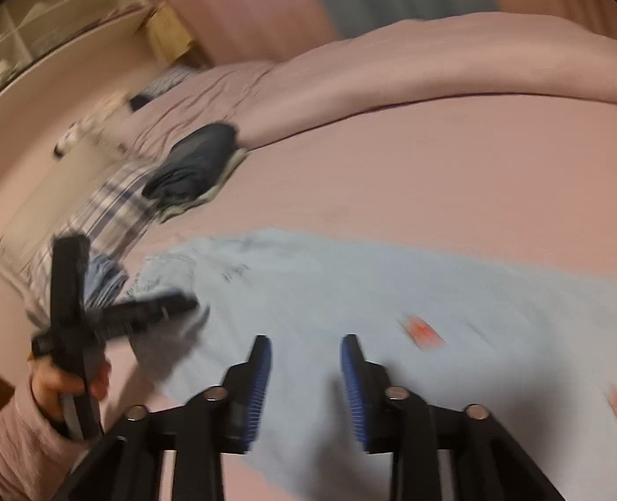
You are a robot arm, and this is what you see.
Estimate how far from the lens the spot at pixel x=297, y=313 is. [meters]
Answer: 0.212
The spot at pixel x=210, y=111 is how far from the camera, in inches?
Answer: 31.5
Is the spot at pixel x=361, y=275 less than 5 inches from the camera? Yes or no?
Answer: No
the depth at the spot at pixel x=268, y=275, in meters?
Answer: 0.255
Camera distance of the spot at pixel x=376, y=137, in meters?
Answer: 0.360
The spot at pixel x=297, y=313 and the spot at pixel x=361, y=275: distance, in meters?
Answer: 0.059
